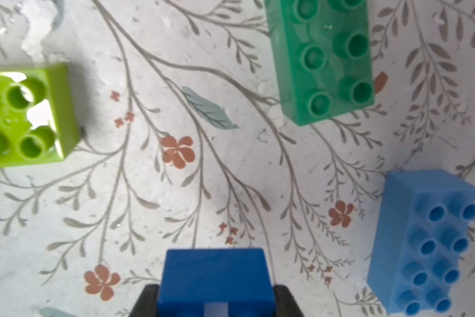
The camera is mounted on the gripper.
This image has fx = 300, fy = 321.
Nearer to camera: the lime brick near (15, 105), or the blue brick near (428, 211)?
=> the lime brick
